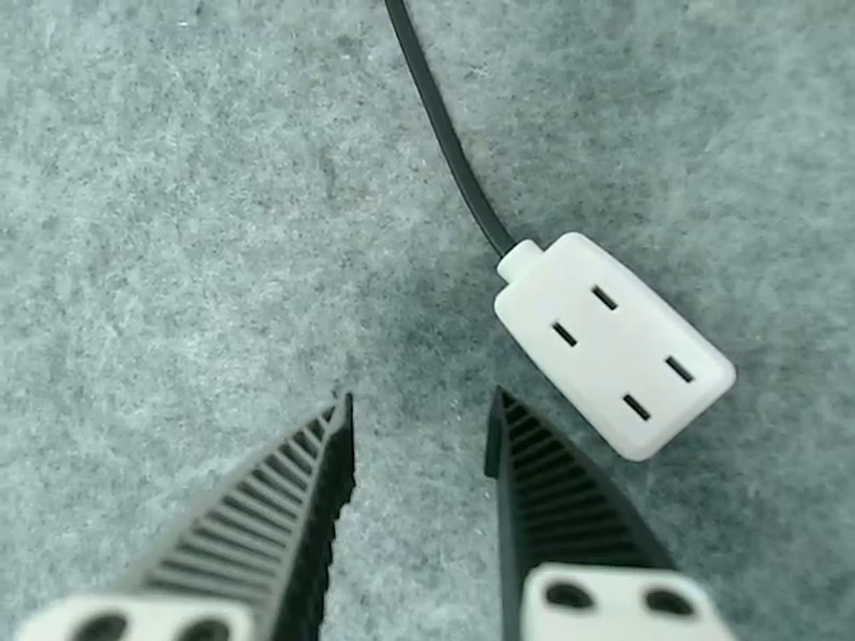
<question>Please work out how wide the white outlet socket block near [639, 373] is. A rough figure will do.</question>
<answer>roughly 0.03 meters</answer>
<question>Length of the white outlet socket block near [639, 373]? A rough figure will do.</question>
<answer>roughly 0.05 meters</answer>
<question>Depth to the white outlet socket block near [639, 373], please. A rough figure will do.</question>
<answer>roughly 0.13 meters</answer>
